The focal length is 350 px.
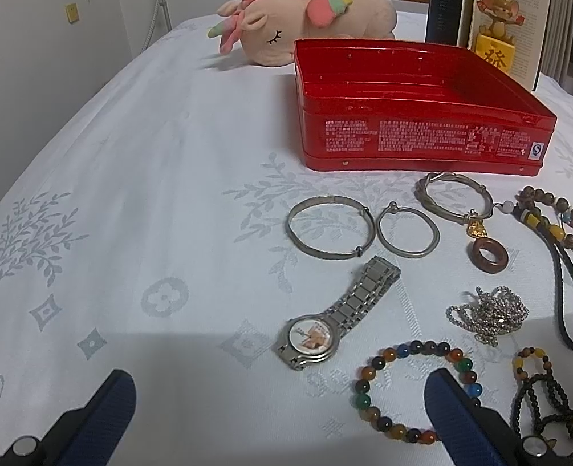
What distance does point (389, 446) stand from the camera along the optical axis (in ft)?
0.46

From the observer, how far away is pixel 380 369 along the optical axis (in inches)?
6.73

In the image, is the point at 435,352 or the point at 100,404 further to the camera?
the point at 435,352

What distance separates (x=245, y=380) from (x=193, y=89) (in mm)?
445

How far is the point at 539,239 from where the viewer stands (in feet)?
0.76

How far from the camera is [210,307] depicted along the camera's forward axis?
20.9cm

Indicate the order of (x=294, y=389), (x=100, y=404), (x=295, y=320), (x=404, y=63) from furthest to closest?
(x=404, y=63), (x=295, y=320), (x=294, y=389), (x=100, y=404)

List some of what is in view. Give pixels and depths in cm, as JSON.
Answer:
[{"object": "empty red tin box", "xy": [416, 108], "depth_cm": 25.8}]

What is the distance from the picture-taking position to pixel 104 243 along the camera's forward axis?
0.26m

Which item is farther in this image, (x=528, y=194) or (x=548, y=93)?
(x=548, y=93)

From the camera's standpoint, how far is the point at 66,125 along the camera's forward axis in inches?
19.09

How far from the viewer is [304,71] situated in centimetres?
45.2

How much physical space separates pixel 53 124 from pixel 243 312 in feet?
4.58

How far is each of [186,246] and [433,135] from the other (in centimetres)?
22.0

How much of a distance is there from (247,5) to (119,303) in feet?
1.57

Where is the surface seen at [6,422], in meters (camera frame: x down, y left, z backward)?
(0.118, 0.188, -0.151)

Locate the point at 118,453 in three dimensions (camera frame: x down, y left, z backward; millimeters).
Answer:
(114, 90, -143)

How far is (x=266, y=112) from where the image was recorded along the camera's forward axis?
397mm
